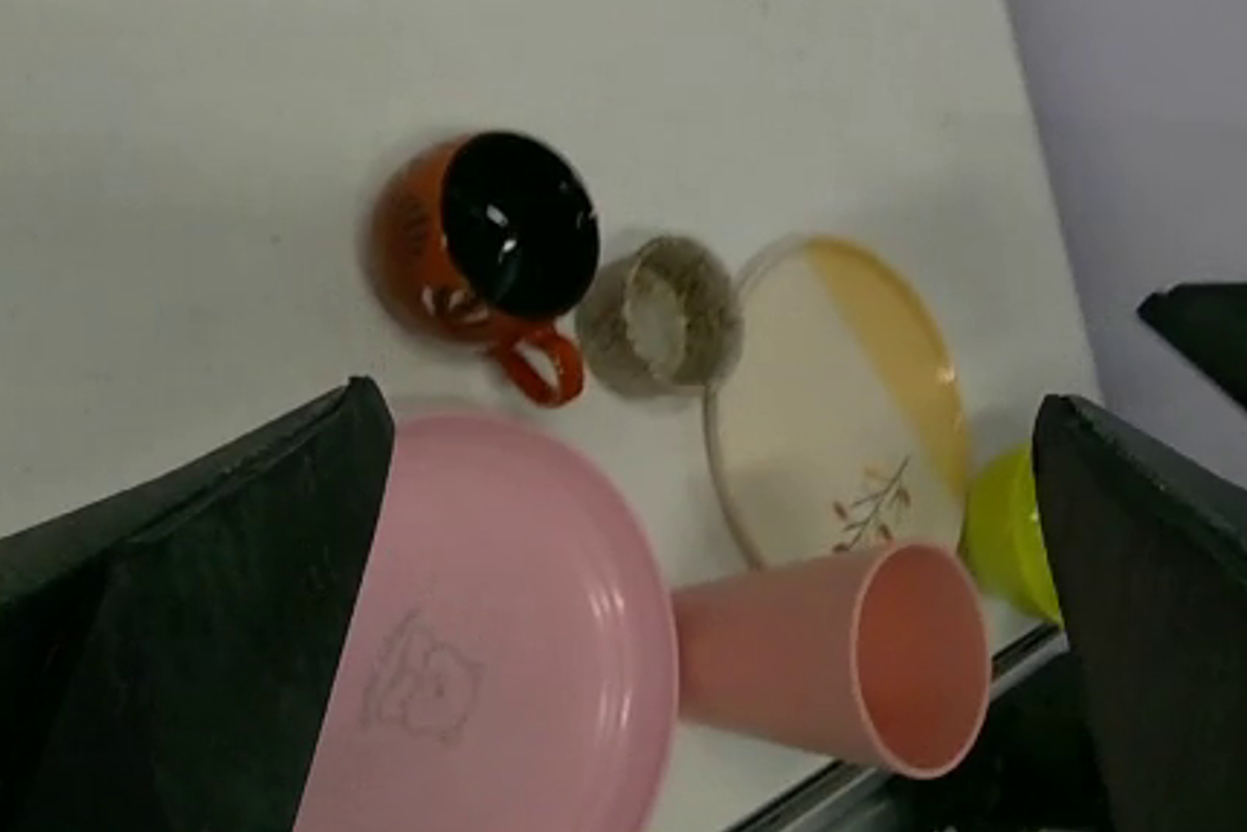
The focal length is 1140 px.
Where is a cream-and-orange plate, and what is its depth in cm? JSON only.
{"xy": [830, 401], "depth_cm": 61.0}
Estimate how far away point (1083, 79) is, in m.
0.882
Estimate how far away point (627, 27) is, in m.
0.566
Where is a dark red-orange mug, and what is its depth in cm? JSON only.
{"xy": [491, 236], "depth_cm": 45.7}
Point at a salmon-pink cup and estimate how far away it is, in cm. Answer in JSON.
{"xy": [830, 653], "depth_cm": 40.8}
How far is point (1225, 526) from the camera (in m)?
0.097
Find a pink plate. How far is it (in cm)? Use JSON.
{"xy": [482, 705], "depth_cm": 42.8}
